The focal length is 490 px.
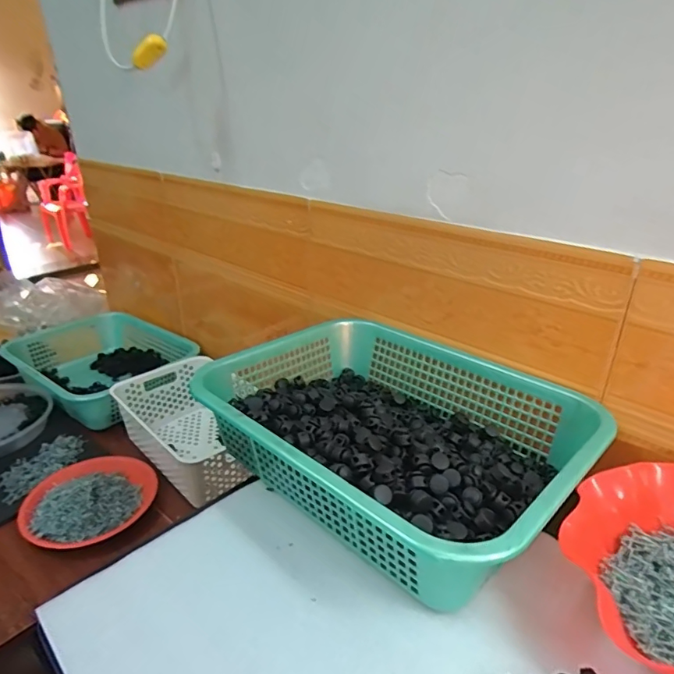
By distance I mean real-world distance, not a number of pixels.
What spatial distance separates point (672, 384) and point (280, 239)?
57.6 centimetres

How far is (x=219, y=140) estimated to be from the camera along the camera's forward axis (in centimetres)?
84.9

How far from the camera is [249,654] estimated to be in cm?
37.2

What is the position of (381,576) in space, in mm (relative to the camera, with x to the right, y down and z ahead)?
(39, 213, 436)

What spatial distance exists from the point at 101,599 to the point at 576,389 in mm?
511

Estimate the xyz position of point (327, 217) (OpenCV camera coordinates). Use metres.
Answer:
(-0.015, -0.184, 0.751)

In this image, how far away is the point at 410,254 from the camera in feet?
2.115

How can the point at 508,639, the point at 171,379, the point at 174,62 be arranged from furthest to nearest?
the point at 171,379 > the point at 174,62 > the point at 508,639

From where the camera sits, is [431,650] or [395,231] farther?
[395,231]

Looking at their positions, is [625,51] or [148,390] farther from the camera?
[148,390]

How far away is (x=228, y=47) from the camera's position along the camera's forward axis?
30.40 inches

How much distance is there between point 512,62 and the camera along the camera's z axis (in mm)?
793

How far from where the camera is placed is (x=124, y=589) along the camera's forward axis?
0.419 m

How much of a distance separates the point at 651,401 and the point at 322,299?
1.578 feet

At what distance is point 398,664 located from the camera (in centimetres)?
36.9

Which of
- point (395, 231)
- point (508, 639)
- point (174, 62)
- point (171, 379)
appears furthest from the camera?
point (171, 379)

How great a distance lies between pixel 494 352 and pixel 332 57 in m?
0.555

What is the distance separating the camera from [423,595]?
1.289 ft

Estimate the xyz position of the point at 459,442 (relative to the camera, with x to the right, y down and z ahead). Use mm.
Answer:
(136, 118, 548)

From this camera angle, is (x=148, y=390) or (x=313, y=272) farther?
(x=148, y=390)

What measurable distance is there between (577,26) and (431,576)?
2.775 feet

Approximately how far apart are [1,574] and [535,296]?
0.826 meters

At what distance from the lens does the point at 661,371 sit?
478 millimetres
